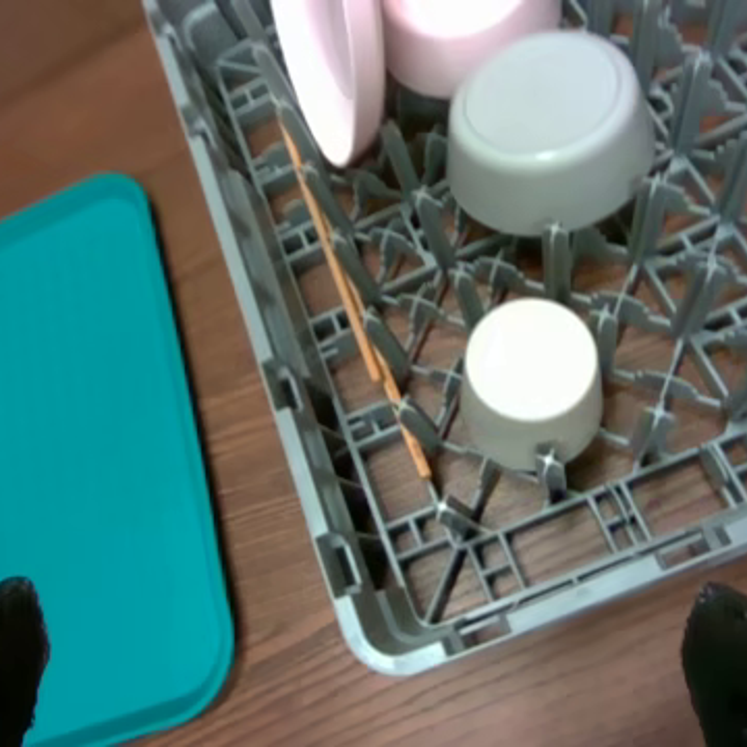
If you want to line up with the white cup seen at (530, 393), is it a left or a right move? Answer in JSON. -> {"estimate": "right"}
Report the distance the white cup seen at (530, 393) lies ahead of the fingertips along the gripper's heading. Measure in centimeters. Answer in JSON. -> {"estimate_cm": 19}
